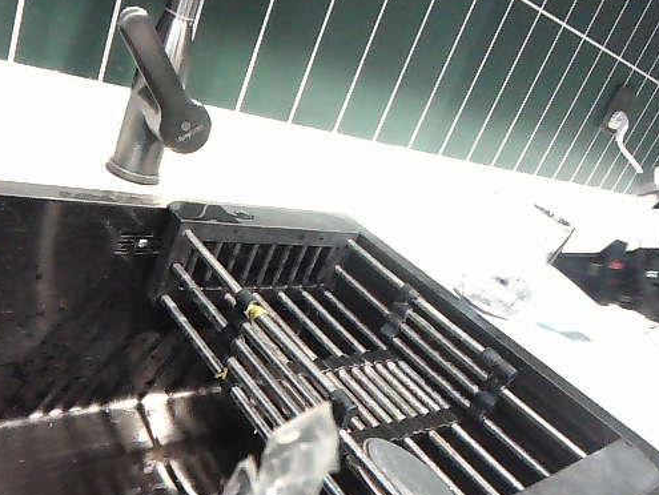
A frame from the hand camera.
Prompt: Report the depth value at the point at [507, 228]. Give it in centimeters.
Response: 59.1 cm, roughly.

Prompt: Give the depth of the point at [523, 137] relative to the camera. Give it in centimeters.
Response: Depth: 105.9 cm.

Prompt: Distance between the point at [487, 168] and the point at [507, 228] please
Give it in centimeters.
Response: Around 46.9 cm, point to point.

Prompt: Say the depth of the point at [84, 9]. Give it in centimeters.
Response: About 51.3 cm.

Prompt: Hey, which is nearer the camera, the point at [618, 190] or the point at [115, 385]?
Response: the point at [115, 385]

